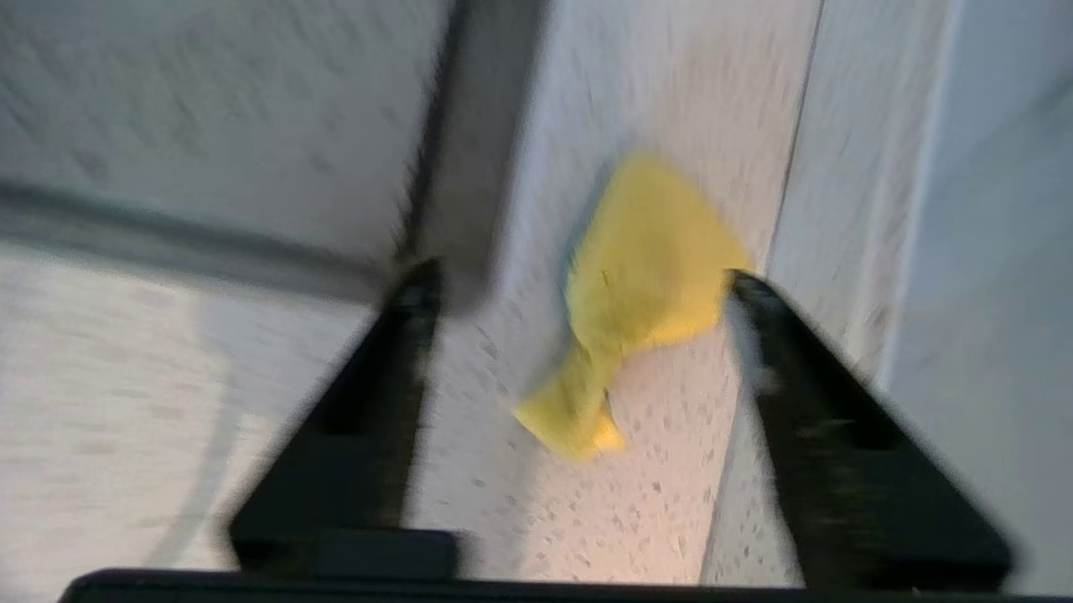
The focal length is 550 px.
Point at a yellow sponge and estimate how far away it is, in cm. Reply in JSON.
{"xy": [640, 280], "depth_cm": 17.8}
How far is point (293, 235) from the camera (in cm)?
16.9
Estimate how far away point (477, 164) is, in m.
0.187
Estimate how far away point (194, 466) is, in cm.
15.5
